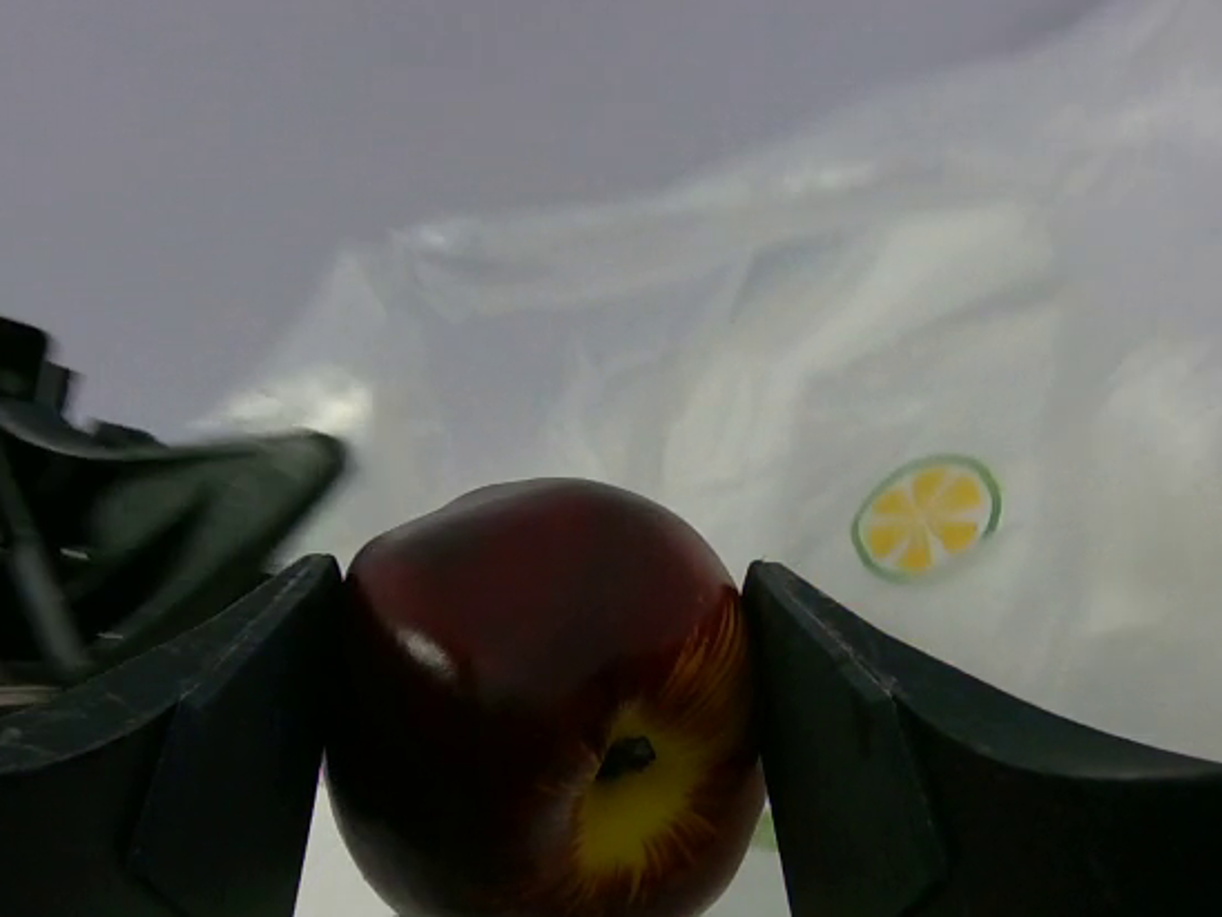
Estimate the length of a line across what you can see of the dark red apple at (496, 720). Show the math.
Real size: about 5.9 cm
Edge pixels: (331, 720), (752, 720)
Apparent size = 752 - 331 = 421 px
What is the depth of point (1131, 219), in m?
0.353
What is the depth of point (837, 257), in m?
0.482
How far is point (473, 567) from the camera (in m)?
0.119
